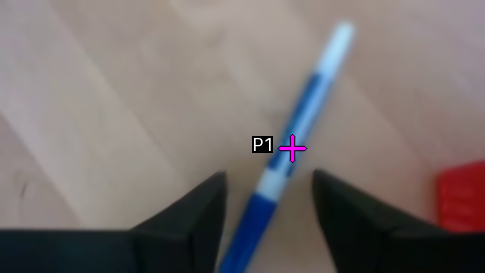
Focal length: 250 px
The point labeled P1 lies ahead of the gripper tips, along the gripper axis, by 0.6 cm.
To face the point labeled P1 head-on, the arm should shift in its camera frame up.
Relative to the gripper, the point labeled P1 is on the right.
